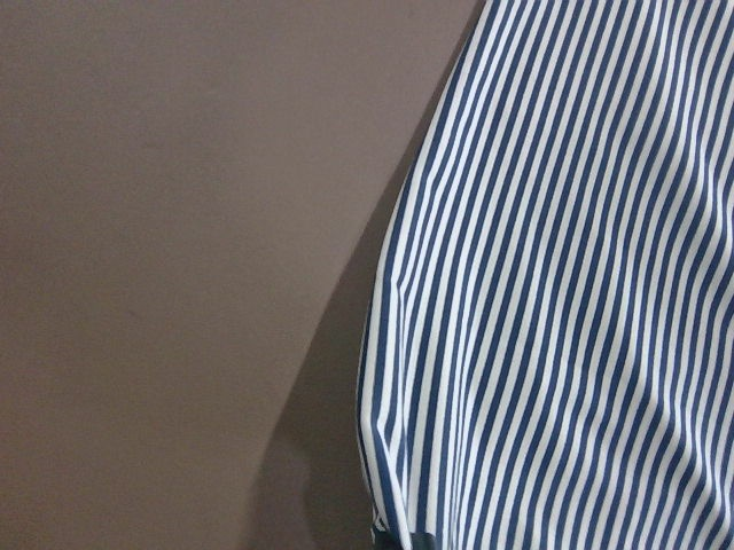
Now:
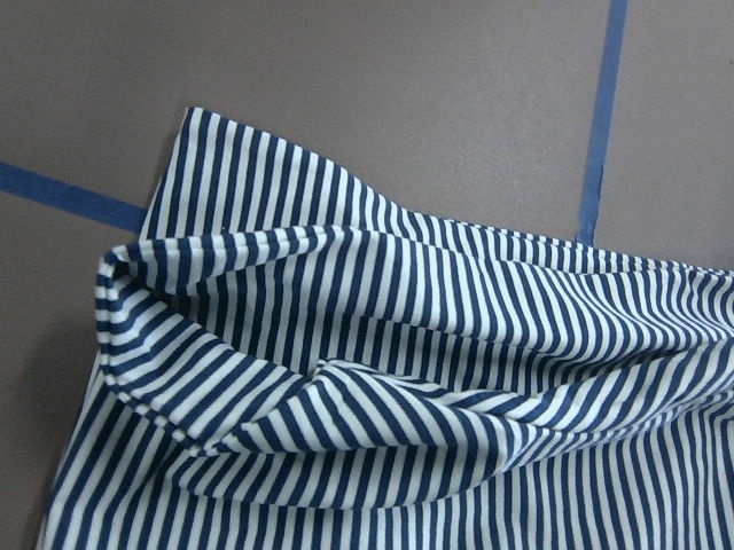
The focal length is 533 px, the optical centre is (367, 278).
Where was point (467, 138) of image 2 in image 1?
out of view
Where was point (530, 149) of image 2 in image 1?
out of view
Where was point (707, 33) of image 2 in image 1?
out of view
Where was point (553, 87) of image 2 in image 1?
out of view
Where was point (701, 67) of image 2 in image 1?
out of view
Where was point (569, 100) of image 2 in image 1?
out of view
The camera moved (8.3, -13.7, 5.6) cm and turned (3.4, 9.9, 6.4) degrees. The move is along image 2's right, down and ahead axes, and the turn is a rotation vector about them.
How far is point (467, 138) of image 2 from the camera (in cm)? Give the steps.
Same point in image 1: out of view, so can't triangulate
Depth by eye: about 23.6 cm
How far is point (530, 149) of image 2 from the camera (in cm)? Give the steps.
Same point in image 1: out of view, so can't triangulate
Depth by eye: about 24.3 cm
